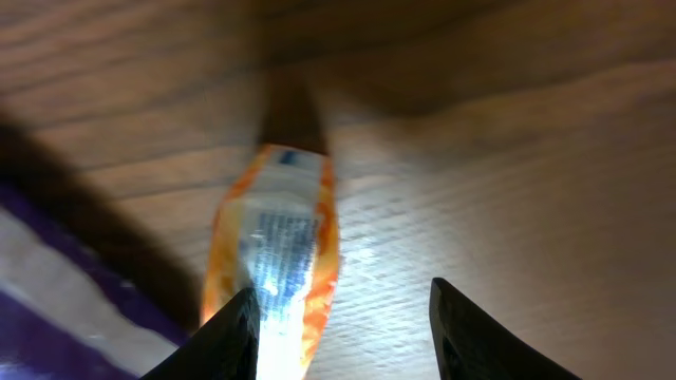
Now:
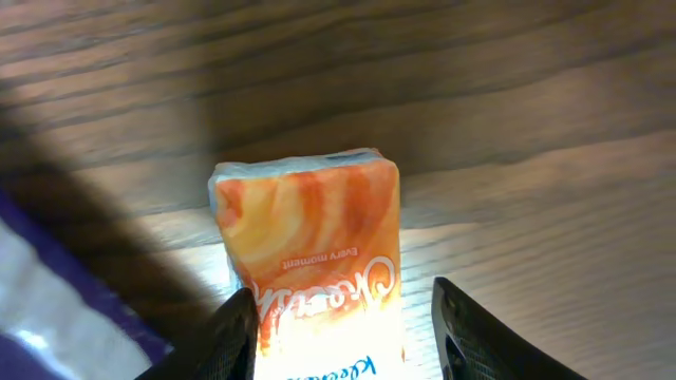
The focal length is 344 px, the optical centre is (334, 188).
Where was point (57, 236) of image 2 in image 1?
[23, 189]
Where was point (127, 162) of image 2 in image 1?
[67, 123]
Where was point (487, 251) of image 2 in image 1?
[405, 202]
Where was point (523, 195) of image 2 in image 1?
[437, 146]
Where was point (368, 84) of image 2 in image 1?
[268, 42]
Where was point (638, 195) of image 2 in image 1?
[565, 145]
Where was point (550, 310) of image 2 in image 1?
[477, 260]
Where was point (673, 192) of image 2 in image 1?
[605, 141]
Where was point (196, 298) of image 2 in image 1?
[143, 241]
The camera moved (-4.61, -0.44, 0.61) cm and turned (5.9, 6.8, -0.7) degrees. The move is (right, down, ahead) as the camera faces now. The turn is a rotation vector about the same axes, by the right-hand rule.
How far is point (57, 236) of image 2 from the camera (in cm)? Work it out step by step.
Same point in image 1: (23, 189)
Lens distortion: small
With the camera's turn undone = (23, 189) rotated by (-5.9, -6.8, 0.7) degrees = (-63, 222)
Disparity in x = -63 - 57 = -120 px
Pixels from centre = -63 - 334 = -397 px
Depth = (focal length × move right - pixels from centre × move ahead) / disparity = (344 × (-4.61) - (-397) × 0.61) / (-120) = (-1585.84 - (-242.17)) / (-120) = -1343.67 / (-120) = 11.2 cm
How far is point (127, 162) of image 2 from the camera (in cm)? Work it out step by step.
Same point in image 1: (67, 123)
Lens distortion: small
With the camera's turn undone = (67, 123) rotated by (-5.9, -6.8, 0.7) degrees = (0, 150)
Disparity in x = 0 - 127 = -127 px
Pixels from centre = 0 - 334 = -334 px
Depth = (focal length × move right - pixels from centre × move ahead) / disparity = (344 × (-4.61) - (-334) × 0.61) / (-127) = (-1585.84 - (-203.74)) / (-127) = -1382.1 / (-127) = 10.9 cm
